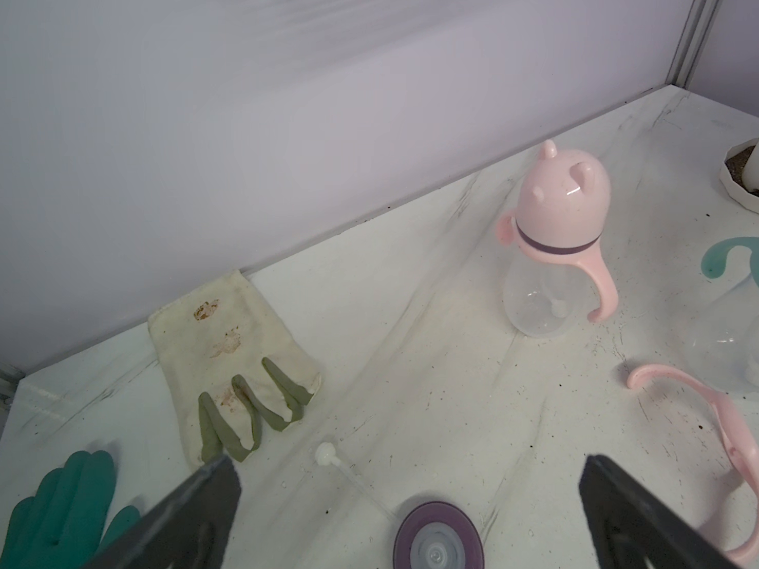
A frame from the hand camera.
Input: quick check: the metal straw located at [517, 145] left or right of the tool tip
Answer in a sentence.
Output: I can't spot any metal straw.
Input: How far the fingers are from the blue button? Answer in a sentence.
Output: I can't answer that: there isn't a blue button in the photo.
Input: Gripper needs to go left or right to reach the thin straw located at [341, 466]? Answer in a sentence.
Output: Relative to my fingers, the thin straw located at [341, 466] is on my left.
